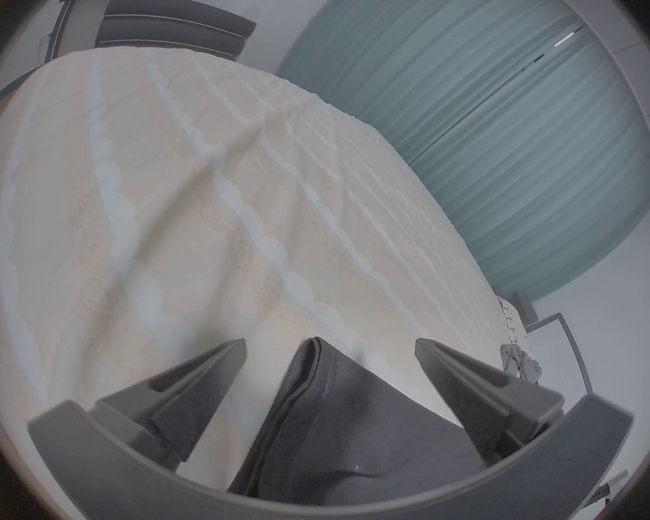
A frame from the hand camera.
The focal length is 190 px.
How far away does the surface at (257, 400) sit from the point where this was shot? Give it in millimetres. Estimated at 77 millimetres.
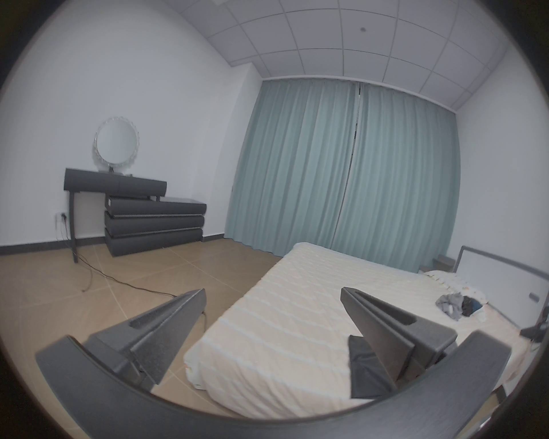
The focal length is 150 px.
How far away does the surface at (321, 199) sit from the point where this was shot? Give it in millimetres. Estimated at 1829 millimetres.
